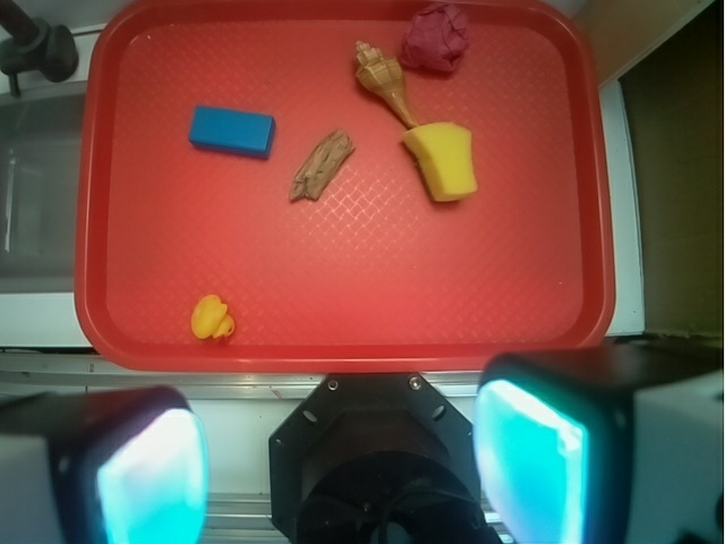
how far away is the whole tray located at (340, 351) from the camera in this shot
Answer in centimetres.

It's 27.6 centimetres away.

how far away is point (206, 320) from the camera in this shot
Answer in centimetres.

It's 25.8 centimetres away.

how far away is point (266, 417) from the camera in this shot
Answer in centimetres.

It's 28.2 centimetres away.

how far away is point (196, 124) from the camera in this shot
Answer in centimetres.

It's 27.5 centimetres away.

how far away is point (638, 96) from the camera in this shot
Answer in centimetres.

It's 29.7 centimetres away.

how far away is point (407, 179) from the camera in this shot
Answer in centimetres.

It's 29.0 centimetres away.

